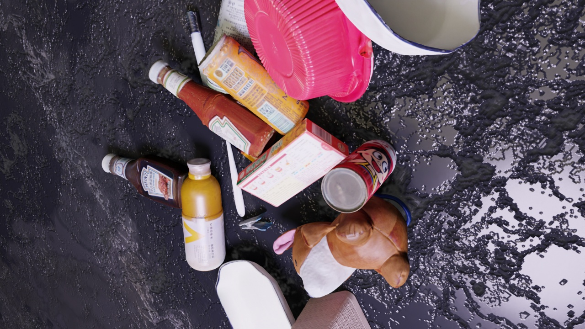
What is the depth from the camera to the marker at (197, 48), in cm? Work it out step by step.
Opposite edges: (190, 10), (207, 85)
Real size across the view ≈ 11.6 cm
Apparent size = √((207 - 190)² + (85 - 10)²) = 77 px
Focal length ≈ 420 px
Distance from the camera = focal length · real size / apparent size = 420 · 11.6 / 77 = 63.3 cm
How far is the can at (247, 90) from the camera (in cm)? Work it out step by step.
Opposite edges: (209, 49), (296, 124)
Real size across the view ≈ 15.0 cm
Apparent size = √((296 - 209)² + (124 - 49)²) = 115 px
Distance from the camera = focal length · real size / apparent size = 420 · 15.0 / 115 = 54.8 cm
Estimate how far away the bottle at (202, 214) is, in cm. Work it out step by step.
Opposite edges: (199, 158), (206, 271)
Real size across the view ≈ 18.9 cm
Apparent size = √((206 - 199)² + (271 - 158)²) = 113 px
Distance from the camera = focal length · real size / apparent size = 420 · 18.9 / 113 = 70.2 cm
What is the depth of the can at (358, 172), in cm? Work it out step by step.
Opposite edges: (389, 144), (328, 205)
Real size across the view ≈ 10.5 cm
Apparent size = √((389 - 328)² + (205 - 144)²) = 86 px
Distance from the camera = focal length · real size / apparent size = 420 · 10.5 / 86 = 51.3 cm
